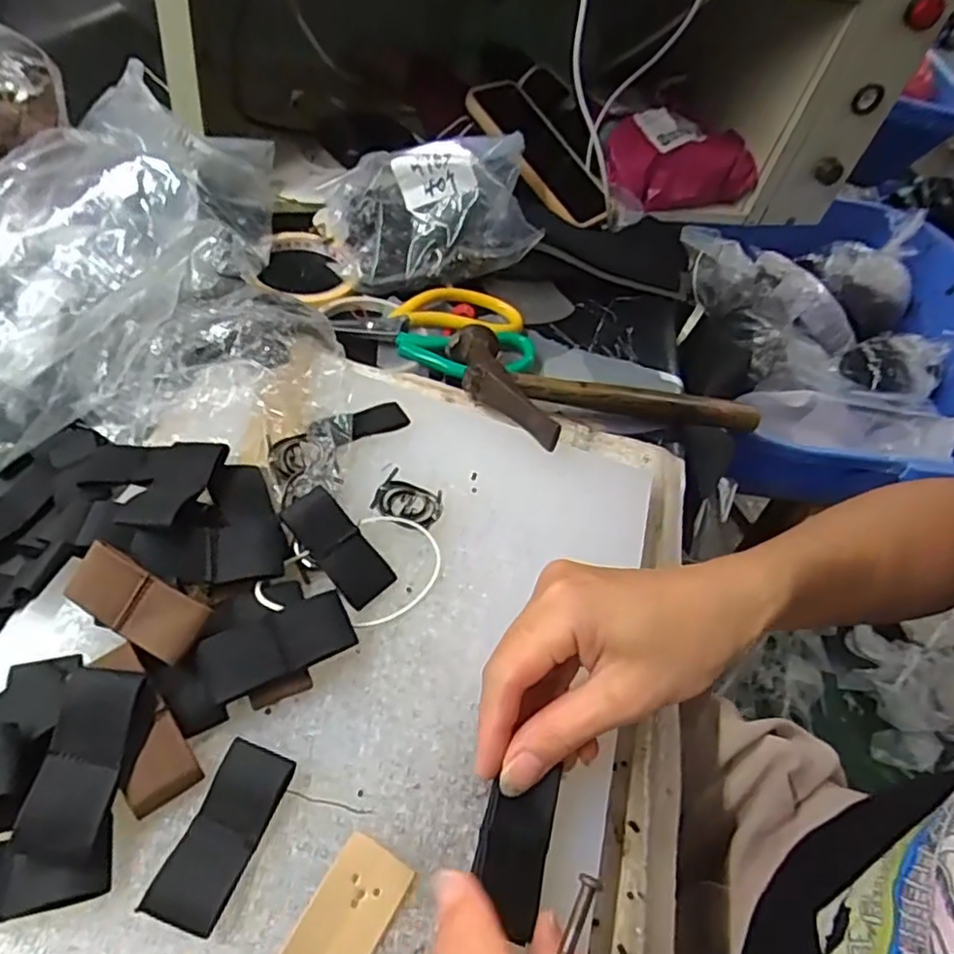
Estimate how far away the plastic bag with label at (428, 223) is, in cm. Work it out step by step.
Edges: (315, 220), (516, 183)
True size ~ 16.6 cm
Size in pixels = sqrt((516 - 315)**2 + (220 - 183)**2) = 204 px
Focal length ~ 670 px
Distance from the camera = focal length * true size / size in pixels = 670 * 16.6 / 204 = 54.5 cm
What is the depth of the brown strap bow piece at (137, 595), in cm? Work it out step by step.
Edges: (77, 567), (195, 640)
True size ~ 5.6 cm
Size in pixels = sqrt((195 - 77)**2 + (640 - 567)**2) = 139 px
Distance from the camera = focal length * true size / size in pixels = 670 * 5.6 / 139 = 27.0 cm
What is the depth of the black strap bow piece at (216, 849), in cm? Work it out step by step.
Edges: (265, 748), (170, 925)
True size ~ 7.3 cm
Size in pixels = sqrt((265 - 170)**2 + (925 - 748)**2) = 201 px
Distance from the camera = focal length * true size / size in pixels = 670 * 7.3 / 201 = 24.3 cm
